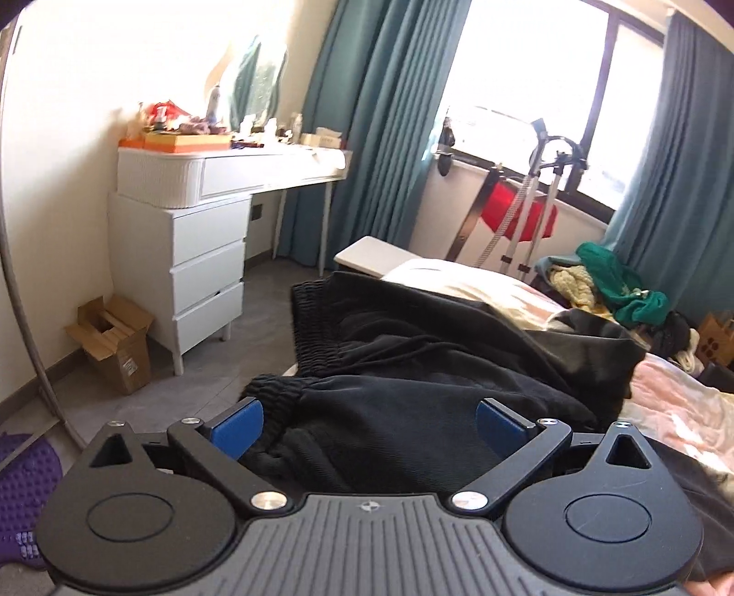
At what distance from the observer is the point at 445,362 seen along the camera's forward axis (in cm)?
40.8

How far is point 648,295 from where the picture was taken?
123.9 cm

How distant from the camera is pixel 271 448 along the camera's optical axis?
24.9 centimetres

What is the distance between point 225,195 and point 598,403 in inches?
44.63

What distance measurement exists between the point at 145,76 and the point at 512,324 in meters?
1.368

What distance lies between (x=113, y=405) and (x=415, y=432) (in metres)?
1.164

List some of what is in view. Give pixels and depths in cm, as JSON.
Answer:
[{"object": "grey tiled floor", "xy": [137, 402], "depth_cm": 97.5}, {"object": "black ribbed-waist trousers", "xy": [414, 367], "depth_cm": 39.9}]

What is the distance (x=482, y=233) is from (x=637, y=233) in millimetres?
909

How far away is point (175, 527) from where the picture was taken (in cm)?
4.7

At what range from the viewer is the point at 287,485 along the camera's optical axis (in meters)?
0.225

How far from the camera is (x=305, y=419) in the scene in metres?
0.272

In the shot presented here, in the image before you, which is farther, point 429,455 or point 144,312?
point 144,312

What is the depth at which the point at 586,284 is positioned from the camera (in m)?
1.422

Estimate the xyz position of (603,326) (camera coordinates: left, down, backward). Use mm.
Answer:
(-386, 9, -476)

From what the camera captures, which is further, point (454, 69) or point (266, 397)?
point (454, 69)

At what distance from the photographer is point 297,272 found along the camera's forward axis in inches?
81.16

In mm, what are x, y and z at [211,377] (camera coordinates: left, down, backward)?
(602, 212, -1182)

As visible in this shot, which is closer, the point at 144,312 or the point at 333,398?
the point at 333,398
